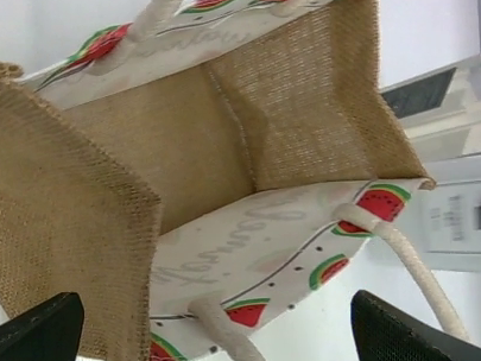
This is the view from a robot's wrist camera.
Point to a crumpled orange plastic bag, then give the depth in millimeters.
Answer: not visible
Where in the image do you see the canvas bag, and how far from the camera (in millimeters)?
Answer: (178, 160), 338 mm
